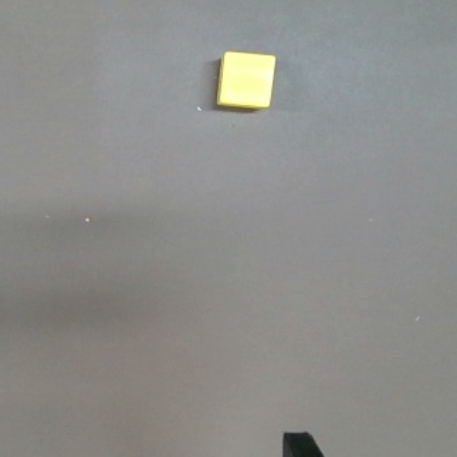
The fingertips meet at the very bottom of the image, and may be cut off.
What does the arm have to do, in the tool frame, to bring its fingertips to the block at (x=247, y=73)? right: 10.2 centimeters, up: 18.3 centimeters and forward: 39.7 centimeters
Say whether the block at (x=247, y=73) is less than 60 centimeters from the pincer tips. yes
